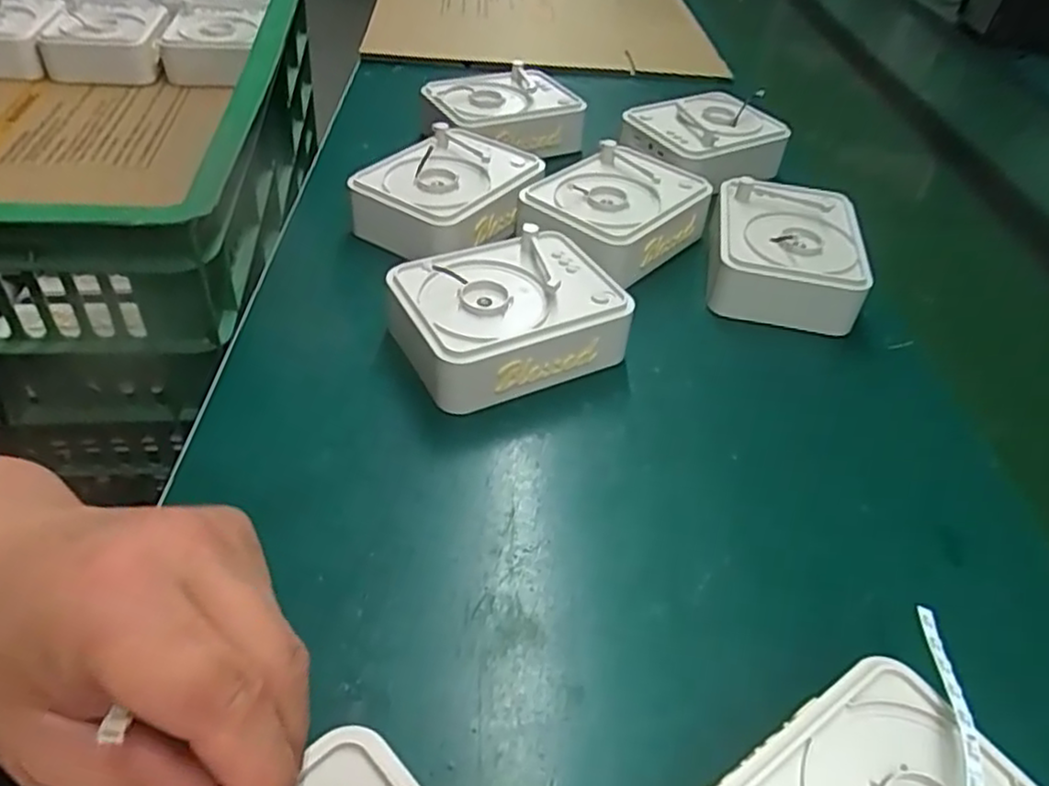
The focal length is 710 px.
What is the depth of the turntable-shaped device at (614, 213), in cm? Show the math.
Opposite edges: (542, 179), (682, 251)
Physical size: about 11.6 cm
Size in pixels = sqrt((682 - 542)^2 + (251 - 179)^2) = 157 px
Distance from the camera = focal length * physical size / size in pixels = 710 * 11.6 / 157 = 52.5 cm
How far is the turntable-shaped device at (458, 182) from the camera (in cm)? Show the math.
Opposite edges: (350, 207), (545, 164)
Physical size: about 14.7 cm
Size in pixels = sqrt((545 - 350)^2 + (207 - 164)^2) = 200 px
Distance from the camera = focal length * physical size / size in pixels = 710 * 14.7 / 200 = 52.2 cm
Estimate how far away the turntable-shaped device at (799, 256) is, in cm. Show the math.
Opposite edges: (707, 271), (871, 271)
Physical size: about 11.7 cm
Size in pixels = 871 - 707 = 164 px
Distance from the camera = focal length * physical size / size in pixels = 710 * 11.7 / 164 = 50.7 cm
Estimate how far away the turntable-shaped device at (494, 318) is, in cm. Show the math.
Opposite edges: (401, 351), (614, 280)
Physical size: about 13.6 cm
Size in pixels = sqrt((614 - 401)^2 + (351 - 280)^2) = 225 px
Distance from the camera = focal length * physical size / size in pixels = 710 * 13.6 / 225 = 42.9 cm
